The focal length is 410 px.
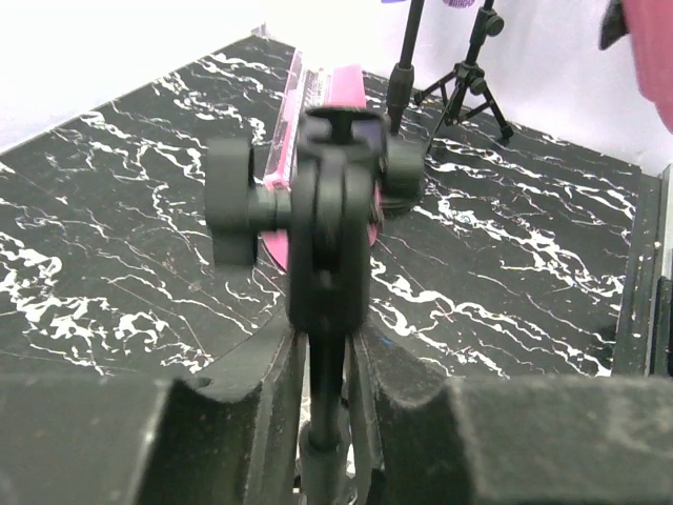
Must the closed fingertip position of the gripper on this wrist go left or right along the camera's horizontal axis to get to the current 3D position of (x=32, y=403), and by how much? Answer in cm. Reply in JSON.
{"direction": "left", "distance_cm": 2.2}

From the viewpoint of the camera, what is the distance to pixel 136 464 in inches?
1.35

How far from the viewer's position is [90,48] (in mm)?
549

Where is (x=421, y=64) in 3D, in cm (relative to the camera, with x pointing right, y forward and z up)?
(15.6, 69.3, 32.4)

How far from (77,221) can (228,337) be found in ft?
0.737

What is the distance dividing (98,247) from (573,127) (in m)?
0.660

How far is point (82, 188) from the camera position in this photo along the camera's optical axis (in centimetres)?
47.1

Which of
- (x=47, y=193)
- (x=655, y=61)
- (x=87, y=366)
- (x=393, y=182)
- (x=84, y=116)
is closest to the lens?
(x=393, y=182)

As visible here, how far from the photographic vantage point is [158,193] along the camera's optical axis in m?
0.475

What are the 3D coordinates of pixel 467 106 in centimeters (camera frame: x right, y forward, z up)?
(22.4, 66.1, 24.1)

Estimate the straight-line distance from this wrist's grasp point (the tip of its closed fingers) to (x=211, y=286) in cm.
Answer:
27.0

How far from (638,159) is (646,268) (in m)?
0.233

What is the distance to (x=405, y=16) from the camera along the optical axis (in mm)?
656

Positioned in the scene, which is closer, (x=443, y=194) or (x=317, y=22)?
(x=443, y=194)

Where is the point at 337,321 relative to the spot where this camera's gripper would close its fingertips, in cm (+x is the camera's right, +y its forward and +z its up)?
(0.4, -5.0, 0.2)

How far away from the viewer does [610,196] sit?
53.5 centimetres

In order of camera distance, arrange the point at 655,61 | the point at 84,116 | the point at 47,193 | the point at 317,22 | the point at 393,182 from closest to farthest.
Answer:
1. the point at 393,182
2. the point at 655,61
3. the point at 47,193
4. the point at 84,116
5. the point at 317,22

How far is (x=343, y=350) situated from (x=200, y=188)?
0.415 metres

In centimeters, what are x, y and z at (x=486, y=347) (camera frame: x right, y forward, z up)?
(14.3, 37.3, -8.3)

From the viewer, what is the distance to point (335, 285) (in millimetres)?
94

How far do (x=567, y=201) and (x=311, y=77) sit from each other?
39.0cm

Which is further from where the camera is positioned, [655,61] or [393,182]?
[655,61]

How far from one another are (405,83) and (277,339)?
37.0 cm

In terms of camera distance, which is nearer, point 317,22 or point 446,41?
point 446,41

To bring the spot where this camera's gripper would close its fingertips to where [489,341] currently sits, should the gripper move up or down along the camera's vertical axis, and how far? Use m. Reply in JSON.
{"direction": "down", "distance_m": 0.060}

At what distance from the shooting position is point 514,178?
0.544 metres

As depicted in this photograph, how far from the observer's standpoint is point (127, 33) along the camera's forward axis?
0.583m
